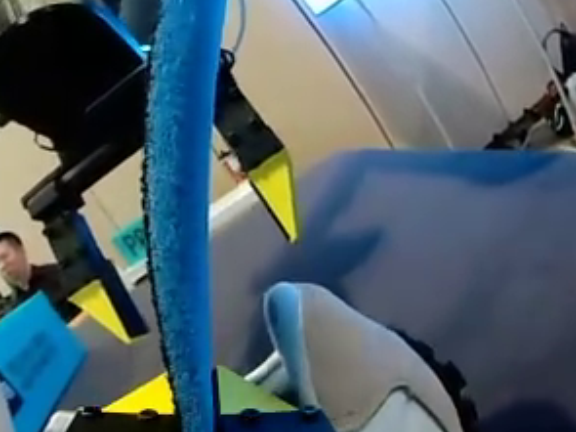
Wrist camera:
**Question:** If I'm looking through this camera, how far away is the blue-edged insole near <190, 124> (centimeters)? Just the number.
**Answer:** 5.2

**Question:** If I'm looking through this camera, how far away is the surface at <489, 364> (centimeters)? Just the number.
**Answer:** 19.0

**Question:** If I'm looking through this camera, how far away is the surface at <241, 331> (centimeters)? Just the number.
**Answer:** 40.5

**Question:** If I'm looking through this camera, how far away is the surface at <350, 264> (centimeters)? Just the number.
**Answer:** 40.3

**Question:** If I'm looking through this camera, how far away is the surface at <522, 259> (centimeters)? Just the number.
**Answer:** 24.4

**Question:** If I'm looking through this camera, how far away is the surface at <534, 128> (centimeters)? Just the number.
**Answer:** 222.4

